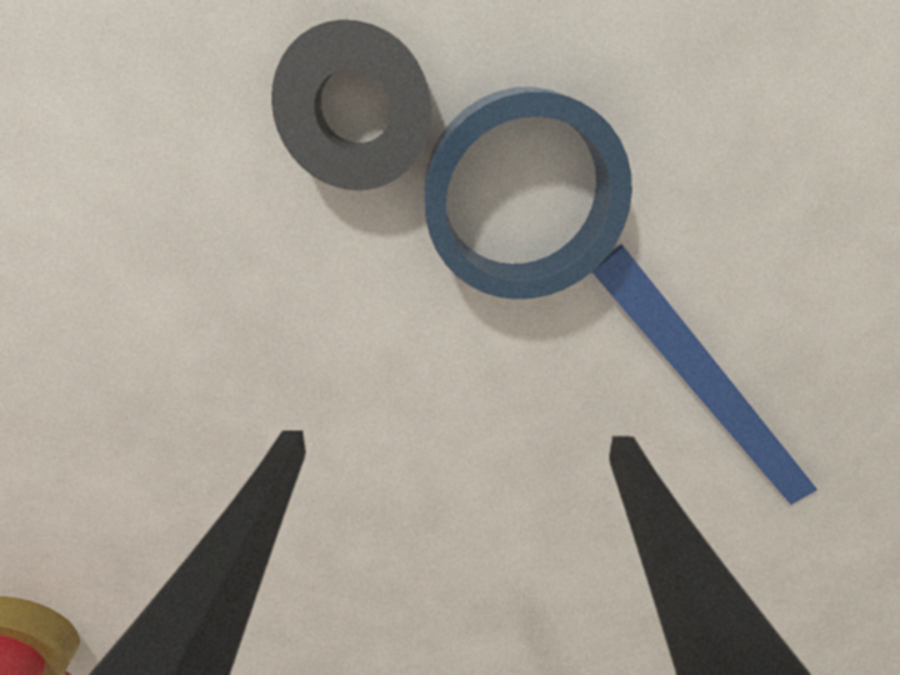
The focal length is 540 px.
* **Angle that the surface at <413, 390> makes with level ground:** 0 degrees
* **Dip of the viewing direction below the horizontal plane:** 61 degrees
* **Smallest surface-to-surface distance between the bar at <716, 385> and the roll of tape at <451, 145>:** 1 cm
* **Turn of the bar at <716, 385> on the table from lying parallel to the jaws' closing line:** 47 degrees
